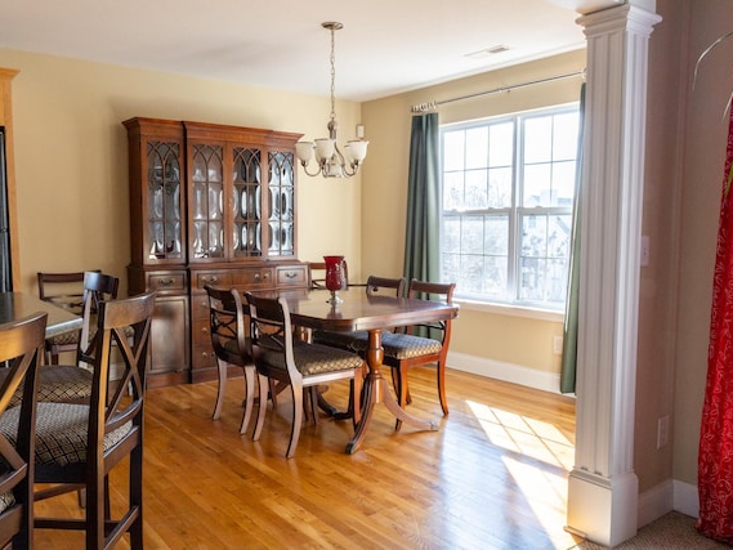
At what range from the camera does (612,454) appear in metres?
2.44

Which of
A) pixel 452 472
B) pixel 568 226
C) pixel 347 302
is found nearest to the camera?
pixel 452 472

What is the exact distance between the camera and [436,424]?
3.90 metres

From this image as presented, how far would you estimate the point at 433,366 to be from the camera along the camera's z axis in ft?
18.3

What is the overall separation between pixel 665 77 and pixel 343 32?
7.37ft

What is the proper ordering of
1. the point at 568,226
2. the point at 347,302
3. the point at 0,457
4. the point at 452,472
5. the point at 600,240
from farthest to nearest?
the point at 568,226 → the point at 347,302 → the point at 452,472 → the point at 600,240 → the point at 0,457

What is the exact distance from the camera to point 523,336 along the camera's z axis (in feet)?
16.3

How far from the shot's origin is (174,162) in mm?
4965

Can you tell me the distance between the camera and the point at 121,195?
200 inches

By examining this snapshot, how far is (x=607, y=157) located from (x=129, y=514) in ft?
6.96

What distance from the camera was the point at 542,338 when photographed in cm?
481

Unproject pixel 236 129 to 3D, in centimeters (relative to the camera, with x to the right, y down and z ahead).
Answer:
(-106, -119, 517)

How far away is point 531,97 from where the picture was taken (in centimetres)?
481

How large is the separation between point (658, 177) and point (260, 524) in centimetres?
220

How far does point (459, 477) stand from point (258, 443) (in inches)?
46.9

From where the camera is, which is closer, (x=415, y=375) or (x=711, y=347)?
(x=711, y=347)

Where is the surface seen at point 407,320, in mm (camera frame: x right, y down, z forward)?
(227, 248, 3472)

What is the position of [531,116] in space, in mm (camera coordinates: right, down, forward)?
(1278, -1227, 4868)

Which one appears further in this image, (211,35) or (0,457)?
(211,35)

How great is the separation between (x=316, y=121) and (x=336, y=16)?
7.77 feet

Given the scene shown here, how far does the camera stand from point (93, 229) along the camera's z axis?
4.98 m

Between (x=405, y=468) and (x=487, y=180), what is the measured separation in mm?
2822
